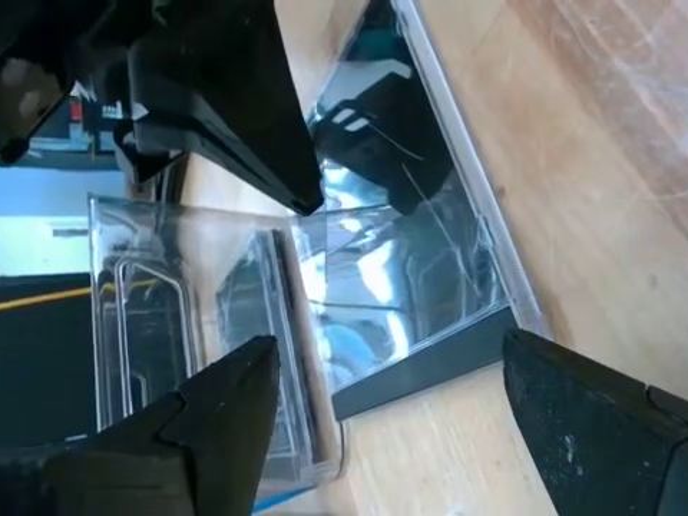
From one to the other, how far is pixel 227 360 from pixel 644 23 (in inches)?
4.02

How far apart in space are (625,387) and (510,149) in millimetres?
65

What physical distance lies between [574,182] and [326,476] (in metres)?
0.182

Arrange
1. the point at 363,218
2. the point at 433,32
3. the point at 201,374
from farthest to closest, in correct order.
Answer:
the point at 363,218, the point at 433,32, the point at 201,374

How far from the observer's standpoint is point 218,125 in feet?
0.518

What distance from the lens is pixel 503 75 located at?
0.386 ft

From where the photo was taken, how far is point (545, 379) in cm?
8.7

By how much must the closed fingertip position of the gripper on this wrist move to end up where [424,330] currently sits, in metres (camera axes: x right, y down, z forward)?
(0.017, 0.004, 0.044)

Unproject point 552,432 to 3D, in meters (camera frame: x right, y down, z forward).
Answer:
(0.038, 0.032, 0.085)

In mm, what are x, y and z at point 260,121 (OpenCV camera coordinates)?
(-29, -47, 160)

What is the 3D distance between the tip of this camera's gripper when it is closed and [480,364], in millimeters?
38

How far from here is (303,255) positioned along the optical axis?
0.242m

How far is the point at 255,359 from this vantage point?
89mm

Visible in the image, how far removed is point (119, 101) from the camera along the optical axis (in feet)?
0.562

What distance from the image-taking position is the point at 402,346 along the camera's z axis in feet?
0.543

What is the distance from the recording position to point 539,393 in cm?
8.9

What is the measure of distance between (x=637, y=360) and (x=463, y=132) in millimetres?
73

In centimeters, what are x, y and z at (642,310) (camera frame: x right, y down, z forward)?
(5.9, 1.0, 9.0)

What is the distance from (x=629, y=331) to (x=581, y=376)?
0.074ft

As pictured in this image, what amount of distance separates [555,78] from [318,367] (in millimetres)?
169

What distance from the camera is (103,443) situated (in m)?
0.058

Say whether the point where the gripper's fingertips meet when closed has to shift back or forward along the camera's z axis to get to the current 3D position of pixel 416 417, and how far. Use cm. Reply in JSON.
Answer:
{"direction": "forward", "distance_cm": 5.2}

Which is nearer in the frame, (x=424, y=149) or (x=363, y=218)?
(x=424, y=149)

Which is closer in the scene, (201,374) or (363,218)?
(201,374)

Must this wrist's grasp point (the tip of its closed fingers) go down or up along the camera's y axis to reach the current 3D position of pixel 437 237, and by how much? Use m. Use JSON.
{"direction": "up", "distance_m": 0.027}

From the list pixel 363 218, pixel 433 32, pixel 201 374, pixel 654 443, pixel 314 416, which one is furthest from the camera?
pixel 314 416

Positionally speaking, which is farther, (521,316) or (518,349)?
(521,316)
